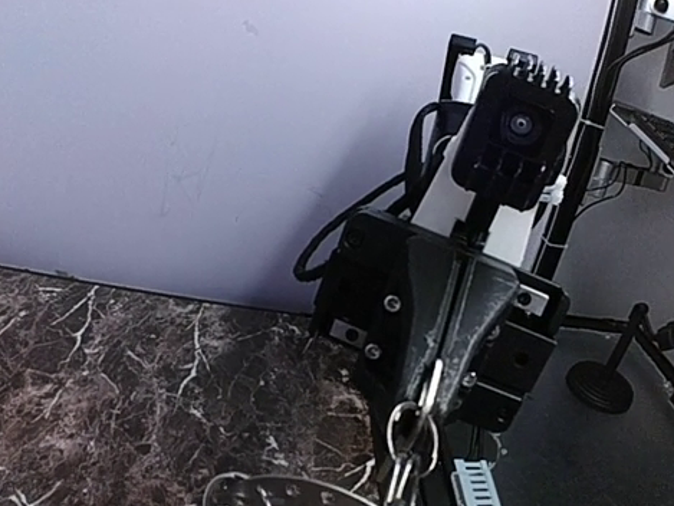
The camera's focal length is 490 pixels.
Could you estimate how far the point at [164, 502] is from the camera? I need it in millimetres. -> 395
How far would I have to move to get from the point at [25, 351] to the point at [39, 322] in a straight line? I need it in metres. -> 0.065
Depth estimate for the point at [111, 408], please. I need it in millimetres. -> 484
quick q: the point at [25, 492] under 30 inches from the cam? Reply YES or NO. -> YES
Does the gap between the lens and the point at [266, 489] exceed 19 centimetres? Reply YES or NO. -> YES
